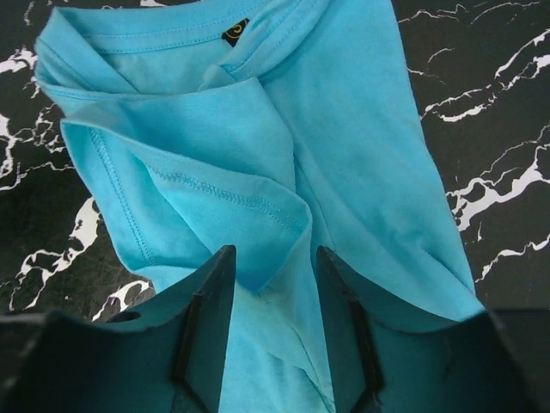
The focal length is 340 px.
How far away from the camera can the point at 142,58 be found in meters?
0.187

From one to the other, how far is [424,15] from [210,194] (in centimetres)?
16.2

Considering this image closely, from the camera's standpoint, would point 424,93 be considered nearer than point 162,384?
No

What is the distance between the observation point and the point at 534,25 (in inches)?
7.72

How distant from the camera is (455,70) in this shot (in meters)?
0.196

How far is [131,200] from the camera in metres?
0.173

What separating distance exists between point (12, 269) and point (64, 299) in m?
0.035

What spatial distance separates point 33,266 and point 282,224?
0.149 metres

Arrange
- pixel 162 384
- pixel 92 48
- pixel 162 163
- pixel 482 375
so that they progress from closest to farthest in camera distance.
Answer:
pixel 482 375 < pixel 162 384 < pixel 162 163 < pixel 92 48

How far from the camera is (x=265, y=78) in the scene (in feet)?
0.598

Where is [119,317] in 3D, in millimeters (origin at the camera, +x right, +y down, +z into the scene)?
(-35, 24, 74)

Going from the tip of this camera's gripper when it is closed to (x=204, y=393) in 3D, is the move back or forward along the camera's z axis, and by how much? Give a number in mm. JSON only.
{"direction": "back", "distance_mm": 62}

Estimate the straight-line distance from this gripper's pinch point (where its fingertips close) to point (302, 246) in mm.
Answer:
17

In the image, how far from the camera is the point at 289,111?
7.29 inches

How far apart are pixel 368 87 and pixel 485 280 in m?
0.134

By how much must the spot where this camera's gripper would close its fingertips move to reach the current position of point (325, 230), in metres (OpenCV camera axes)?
(0.027, -0.009, 0.030)

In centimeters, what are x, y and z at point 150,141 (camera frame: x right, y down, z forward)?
(-6.4, -3.4, 16.9)

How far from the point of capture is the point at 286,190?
0.163 metres

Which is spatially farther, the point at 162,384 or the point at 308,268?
the point at 308,268

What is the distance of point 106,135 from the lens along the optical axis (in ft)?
0.526

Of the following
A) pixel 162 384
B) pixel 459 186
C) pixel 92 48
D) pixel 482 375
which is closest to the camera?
pixel 482 375

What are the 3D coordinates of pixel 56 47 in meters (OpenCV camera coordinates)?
(-0.116, -0.084, 0.173)

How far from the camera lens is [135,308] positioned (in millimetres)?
82

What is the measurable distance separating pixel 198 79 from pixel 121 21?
55 mm

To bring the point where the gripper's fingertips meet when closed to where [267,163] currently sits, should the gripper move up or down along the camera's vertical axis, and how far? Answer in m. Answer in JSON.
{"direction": "up", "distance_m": 0.042}

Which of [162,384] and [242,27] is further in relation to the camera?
[242,27]

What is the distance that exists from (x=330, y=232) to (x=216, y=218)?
0.061 m
